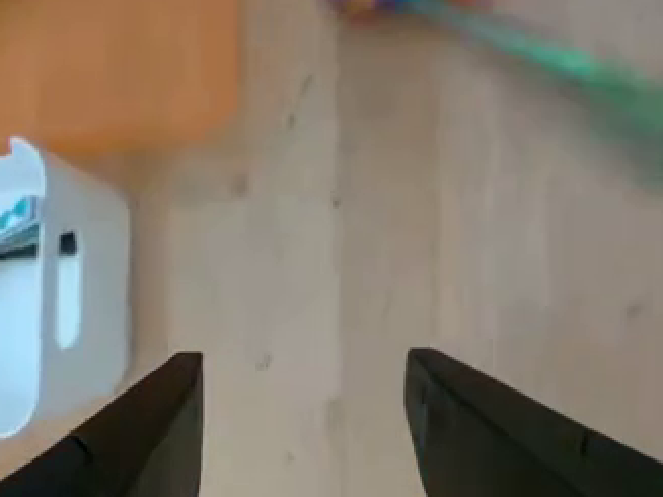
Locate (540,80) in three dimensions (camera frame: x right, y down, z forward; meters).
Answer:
(0.089, -0.073, 0.301)

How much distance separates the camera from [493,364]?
296 millimetres

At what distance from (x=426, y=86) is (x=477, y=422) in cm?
25.4

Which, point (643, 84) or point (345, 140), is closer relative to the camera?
point (643, 84)

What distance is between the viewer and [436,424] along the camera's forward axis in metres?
0.094

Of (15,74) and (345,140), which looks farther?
(15,74)

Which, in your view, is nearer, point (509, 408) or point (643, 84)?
point (509, 408)

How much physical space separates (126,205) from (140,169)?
0.072 ft

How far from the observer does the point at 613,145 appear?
0.954 feet

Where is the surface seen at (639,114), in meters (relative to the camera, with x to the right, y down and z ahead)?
(0.125, -0.055, 0.289)

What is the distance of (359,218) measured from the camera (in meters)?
0.319

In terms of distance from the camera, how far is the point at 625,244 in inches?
11.27

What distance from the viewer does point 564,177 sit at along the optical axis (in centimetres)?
29.5

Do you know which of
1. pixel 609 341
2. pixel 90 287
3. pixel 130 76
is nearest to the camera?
pixel 609 341

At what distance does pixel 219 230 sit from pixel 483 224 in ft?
0.426

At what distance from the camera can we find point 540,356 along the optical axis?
0.291 meters

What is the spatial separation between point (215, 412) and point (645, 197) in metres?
0.218

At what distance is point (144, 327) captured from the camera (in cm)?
34.7

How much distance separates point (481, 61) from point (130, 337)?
22.5 centimetres

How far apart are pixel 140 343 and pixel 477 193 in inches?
7.44

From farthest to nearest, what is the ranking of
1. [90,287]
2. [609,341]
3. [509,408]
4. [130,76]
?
[130,76], [90,287], [609,341], [509,408]

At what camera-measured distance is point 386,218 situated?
1.035 ft

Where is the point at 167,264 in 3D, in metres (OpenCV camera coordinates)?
(-0.089, 0.009, 0.347)
